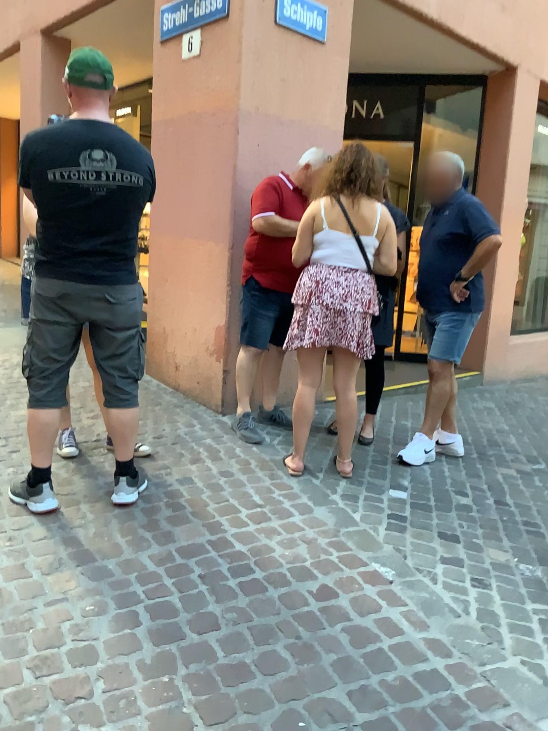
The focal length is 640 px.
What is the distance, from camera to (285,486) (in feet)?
9.68

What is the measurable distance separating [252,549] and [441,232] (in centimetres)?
209

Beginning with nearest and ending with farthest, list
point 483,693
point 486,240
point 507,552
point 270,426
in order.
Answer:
point 483,693 → point 507,552 → point 486,240 → point 270,426

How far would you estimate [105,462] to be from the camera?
2.98 metres

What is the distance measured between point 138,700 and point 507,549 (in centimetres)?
157

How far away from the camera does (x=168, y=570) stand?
7.12 feet

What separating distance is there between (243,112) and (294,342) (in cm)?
151

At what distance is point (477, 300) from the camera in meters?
3.50

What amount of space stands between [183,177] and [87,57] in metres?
1.88

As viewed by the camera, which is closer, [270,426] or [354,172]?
[354,172]

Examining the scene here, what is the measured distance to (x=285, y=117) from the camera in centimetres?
391

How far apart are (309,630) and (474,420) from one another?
116 inches

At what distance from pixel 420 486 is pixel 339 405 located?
57cm

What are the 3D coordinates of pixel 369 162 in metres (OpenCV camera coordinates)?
(0.46, -0.98, 3.08)

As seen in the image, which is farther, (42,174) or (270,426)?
(270,426)

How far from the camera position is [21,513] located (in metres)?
2.47

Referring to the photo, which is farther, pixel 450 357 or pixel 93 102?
pixel 450 357

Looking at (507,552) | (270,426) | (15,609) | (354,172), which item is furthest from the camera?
(270,426)

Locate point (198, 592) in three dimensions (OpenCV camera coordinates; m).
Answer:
(-0.24, 0.72, 2.06)

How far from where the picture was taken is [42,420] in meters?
2.50

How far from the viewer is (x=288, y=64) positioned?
152 inches

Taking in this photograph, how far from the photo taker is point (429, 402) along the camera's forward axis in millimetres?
3601

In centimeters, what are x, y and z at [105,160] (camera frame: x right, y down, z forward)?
(-62, -75, 233)
